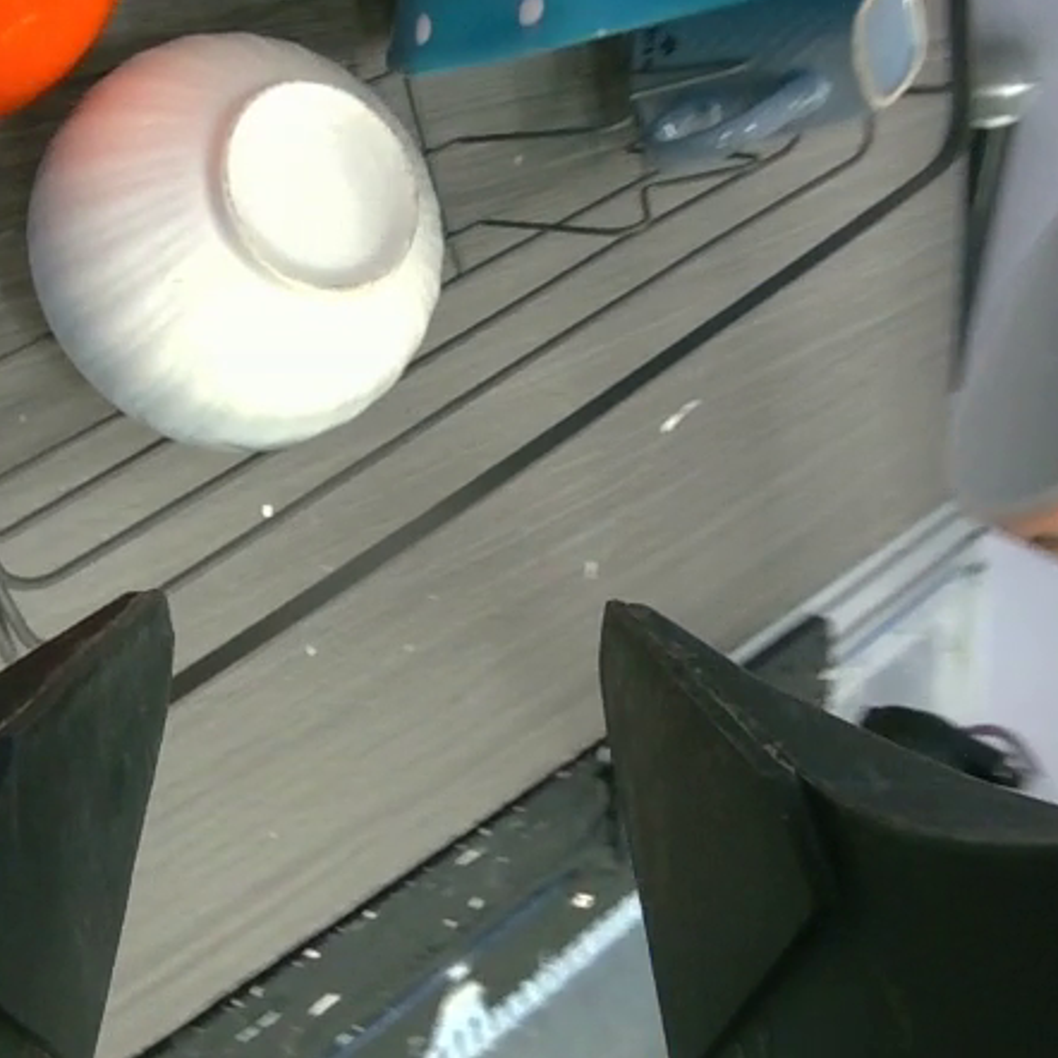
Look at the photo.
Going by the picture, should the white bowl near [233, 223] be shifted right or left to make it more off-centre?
left
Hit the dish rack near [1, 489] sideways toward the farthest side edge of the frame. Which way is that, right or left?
right
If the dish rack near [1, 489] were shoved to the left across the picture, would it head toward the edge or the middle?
the edge
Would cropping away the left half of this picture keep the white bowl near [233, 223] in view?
no
